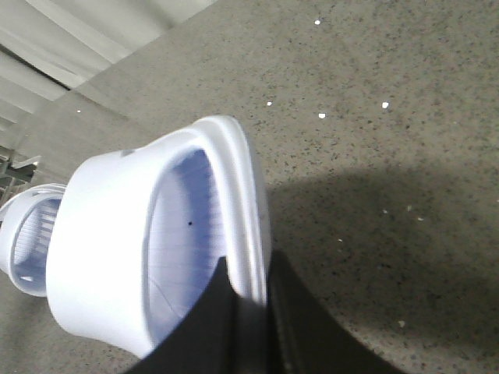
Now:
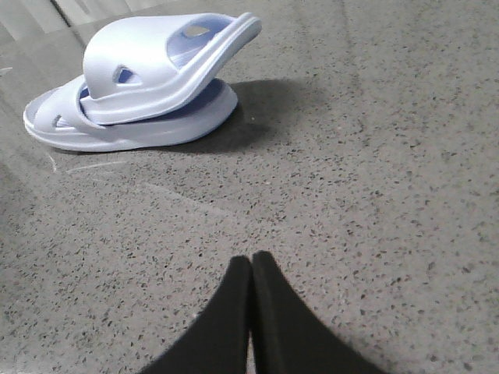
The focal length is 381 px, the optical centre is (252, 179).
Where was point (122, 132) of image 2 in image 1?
hidden
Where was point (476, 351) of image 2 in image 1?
out of view
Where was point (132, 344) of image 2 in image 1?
out of view
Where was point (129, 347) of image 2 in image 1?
out of view
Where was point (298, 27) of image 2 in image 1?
[266, 90]
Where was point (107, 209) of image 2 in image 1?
hidden
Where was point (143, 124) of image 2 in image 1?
hidden
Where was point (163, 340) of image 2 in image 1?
out of view
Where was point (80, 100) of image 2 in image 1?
hidden
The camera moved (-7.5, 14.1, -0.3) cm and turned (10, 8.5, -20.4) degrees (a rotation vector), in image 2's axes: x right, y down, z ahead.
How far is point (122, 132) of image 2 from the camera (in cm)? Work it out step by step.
Match in image 1: hidden, so can't triangulate
Depth ~ 32.9 cm
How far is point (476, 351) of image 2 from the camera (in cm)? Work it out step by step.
Match in image 1: out of view, so can't triangulate
Depth ~ 14.1 cm
